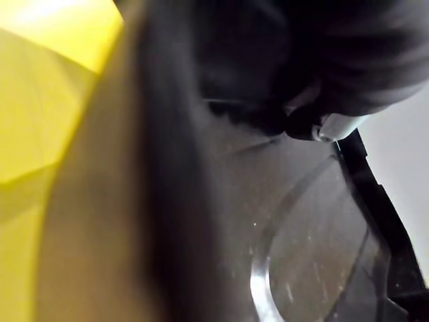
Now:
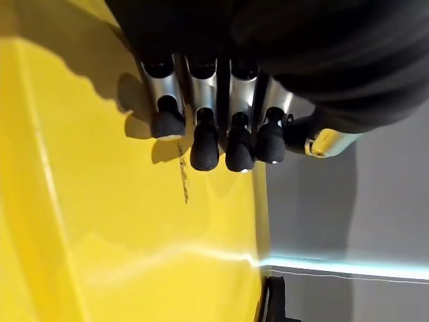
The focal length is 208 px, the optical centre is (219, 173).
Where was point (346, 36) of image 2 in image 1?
on the gripper
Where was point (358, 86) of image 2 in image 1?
on the gripper
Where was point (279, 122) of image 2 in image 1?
moved
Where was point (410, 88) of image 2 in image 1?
on the gripper
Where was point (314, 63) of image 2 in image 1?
on the gripper
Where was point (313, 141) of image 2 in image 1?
on the gripper
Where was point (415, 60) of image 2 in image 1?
on the gripper
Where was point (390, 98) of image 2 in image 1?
on the gripper
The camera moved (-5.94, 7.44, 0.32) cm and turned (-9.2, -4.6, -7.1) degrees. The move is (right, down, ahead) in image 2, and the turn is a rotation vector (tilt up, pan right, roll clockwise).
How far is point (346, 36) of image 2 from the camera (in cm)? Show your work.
In image 1: it moves with the camera, so can't triangulate
Depth ≈ 4.3 cm
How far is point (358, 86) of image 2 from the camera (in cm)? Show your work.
In image 1: it moves with the camera, so can't triangulate
Depth ≈ 5.2 cm
